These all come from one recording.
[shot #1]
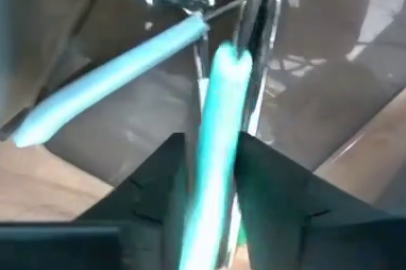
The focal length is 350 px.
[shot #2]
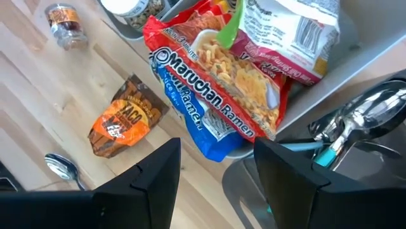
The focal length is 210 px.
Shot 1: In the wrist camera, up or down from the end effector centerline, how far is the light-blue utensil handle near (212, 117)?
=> 0.015 m up.
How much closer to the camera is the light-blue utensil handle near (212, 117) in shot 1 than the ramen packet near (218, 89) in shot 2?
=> 0.064 m.
